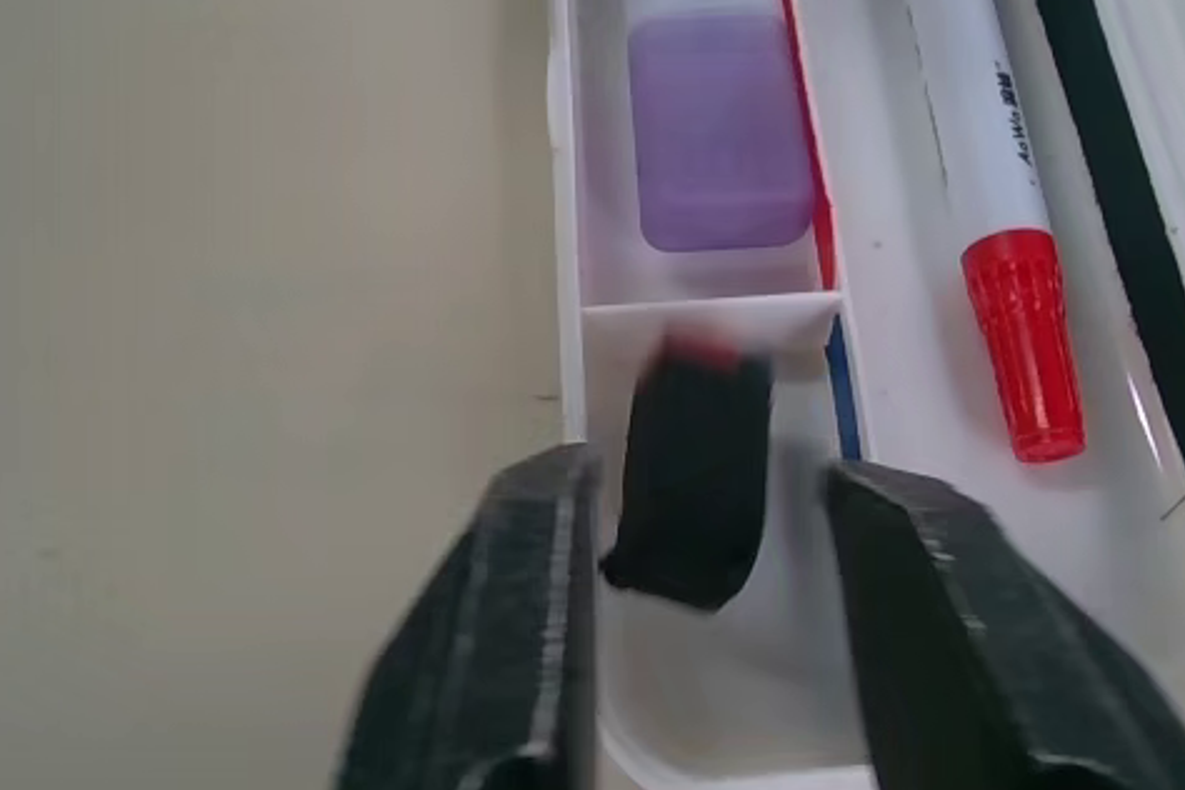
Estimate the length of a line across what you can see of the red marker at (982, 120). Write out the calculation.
Actual size ~ 1.2 cm
Opposite edges: (936, 132), (1021, 111)
Apparent size = sqrt((1021 - 936)**2 + (132 - 111)**2) = 88 px
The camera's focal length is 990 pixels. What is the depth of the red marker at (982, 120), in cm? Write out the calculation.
Distance from the camera = focal length * actual size / apparent size = 990 * 1.2 / 88 = 13.5 cm
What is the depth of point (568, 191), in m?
0.143
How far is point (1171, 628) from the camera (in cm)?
12.1
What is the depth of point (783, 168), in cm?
13.9
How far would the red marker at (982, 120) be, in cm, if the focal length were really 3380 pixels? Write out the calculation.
Distance from the camera = focal length * actual size / apparent size = 3380 * 1.2 / 88 = 46.1 cm
